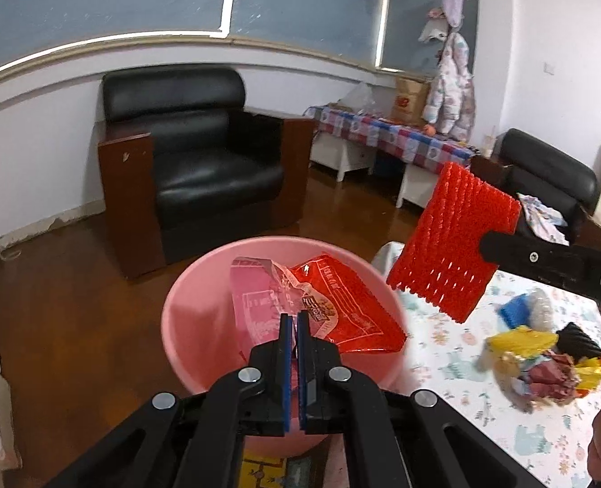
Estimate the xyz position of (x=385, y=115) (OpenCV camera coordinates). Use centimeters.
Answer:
(63.9, -96.2, 183.6)

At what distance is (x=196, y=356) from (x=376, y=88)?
276.2 centimetres

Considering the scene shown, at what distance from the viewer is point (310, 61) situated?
1716 millimetres

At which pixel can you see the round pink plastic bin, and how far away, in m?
(185, 339), 0.231 m

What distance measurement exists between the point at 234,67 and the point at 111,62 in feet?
2.512

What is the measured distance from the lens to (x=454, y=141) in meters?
1.577

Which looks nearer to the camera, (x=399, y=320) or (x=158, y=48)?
(x=399, y=320)

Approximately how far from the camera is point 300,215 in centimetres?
140.8

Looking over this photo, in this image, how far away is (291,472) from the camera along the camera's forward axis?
28.3cm

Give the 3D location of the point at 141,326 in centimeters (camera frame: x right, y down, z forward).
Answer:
(-51.8, 26.9, 76.7)

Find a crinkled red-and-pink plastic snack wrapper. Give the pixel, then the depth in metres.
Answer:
(315, 308), 0.155 metres

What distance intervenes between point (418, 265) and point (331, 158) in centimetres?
202.8

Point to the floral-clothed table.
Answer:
(553, 438)

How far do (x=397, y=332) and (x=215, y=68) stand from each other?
162.7cm

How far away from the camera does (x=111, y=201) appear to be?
74.0 centimetres

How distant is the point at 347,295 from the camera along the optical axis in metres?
0.165

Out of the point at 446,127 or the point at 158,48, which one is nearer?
the point at 158,48

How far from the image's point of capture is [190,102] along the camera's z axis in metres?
1.201

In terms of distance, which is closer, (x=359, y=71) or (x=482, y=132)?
(x=482, y=132)

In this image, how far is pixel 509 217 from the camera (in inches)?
5.09
